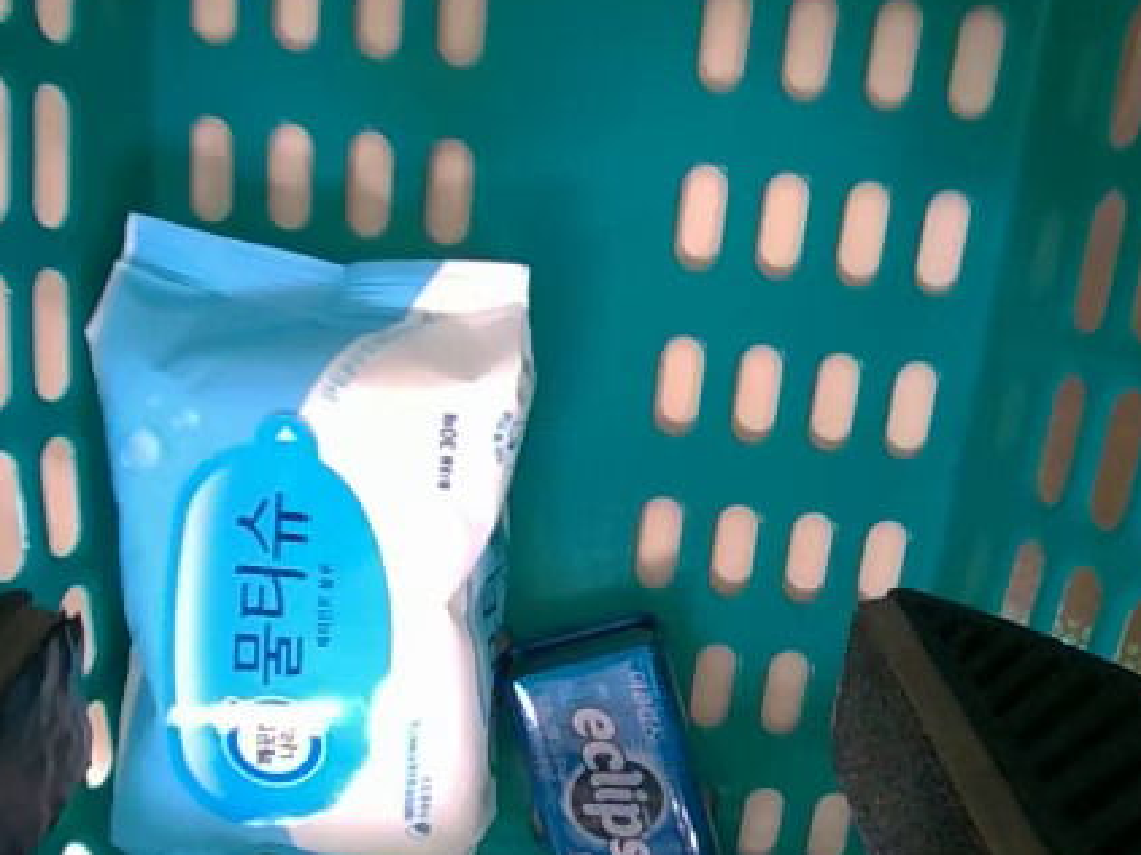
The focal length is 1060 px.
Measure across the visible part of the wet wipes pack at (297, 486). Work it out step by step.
Physical span ≈ 12.5 cm
Edge pixels: (263, 854), (319, 263)
Span in the image = √((319 − 263)² + (854 − 263)²) = 594 px
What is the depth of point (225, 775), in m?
0.21
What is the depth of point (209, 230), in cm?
23.5
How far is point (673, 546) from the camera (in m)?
0.25
